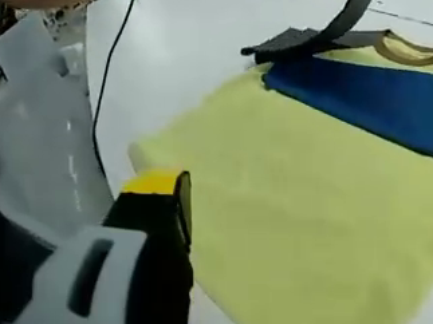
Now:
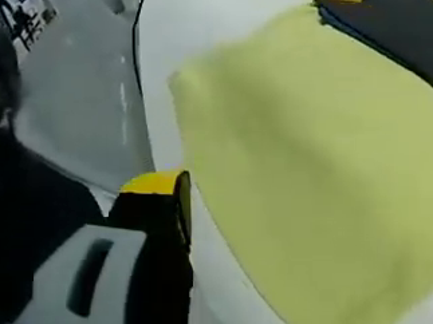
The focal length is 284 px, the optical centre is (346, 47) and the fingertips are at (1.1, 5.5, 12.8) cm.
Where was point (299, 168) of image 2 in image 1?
[267, 222]
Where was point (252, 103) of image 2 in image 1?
[213, 168]
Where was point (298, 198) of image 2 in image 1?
[271, 249]
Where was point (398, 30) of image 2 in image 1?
[338, 88]
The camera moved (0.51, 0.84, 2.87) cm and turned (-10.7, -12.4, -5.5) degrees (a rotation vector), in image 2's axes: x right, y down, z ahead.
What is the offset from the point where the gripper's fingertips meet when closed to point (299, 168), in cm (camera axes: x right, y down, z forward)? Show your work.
Same point in image 1: (267, 222)
Lens distortion: too large to triangulate
Depth by eye ≈ 22.0 cm
Right of the camera ≈ -3.9 cm
Down from the camera ≈ 10.1 cm
From the fingertips = (right, down, depth) - fingertips = (-3.9, 10.1, 22.0) - (1.1, 5.5, 12.8) = (-5.0, 4.6, 9.2) cm
If I closed now, would that point be between the fingertips? no
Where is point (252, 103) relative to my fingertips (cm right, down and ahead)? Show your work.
Same point in image 1: (213, 168)
Lens distortion: too large to triangulate
Depth by eye ≈ 28.3 cm
Right of the camera ≈ -9.8 cm
Down from the camera ≈ 6.0 cm
From the fingertips = (right, down, depth) - fingertips = (-9.8, 6.0, 28.3) - (1.1, 5.5, 12.8) = (-10.9, 0.5, 15.5) cm
If I closed now, would that point be between the fingertips? no
